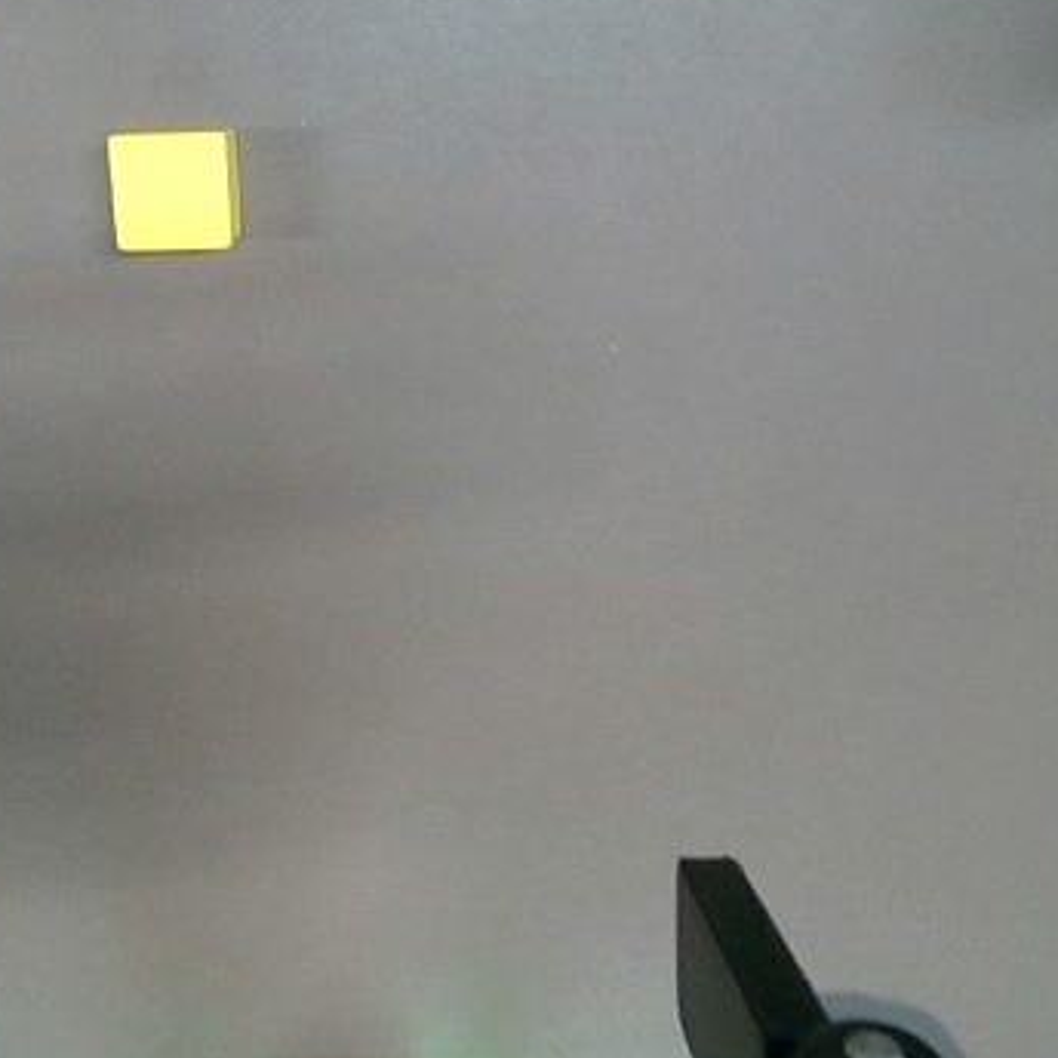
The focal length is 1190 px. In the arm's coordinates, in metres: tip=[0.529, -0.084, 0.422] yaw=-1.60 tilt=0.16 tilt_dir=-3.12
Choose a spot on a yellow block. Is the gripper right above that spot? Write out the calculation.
Yellow block: pixel (176, 186)
Spot straight below the gripper: (367, 334)
Gap right in the picture ≈ -0.078 m
Gap up in the picture ≈ 0.074 m
Picture right, in the arm's axes = (cos(yaw), sin(yaw)) = (cos(-1.60), sin(-1.60)) = (-0.029, -1.000)
Picture up, in the arm's axes = (-sin(yaw), cos(yaw)) = (1.000, -0.029)
Move = gap right × picture right + gap up × picture up = -0.078 × (-0.029, -1.000) + 0.074 × (1.000, -0.029) = (0.076, 0.076) m
New position = tip + move = (0.529, -0.084) + (0.076, 0.076) = (0.605, -0.008) m
Length of the move = √(0.076² + 0.076²) = 0.107 m
Lined up (within 0.02 m)? 0.107 ≥ 0.02, so no
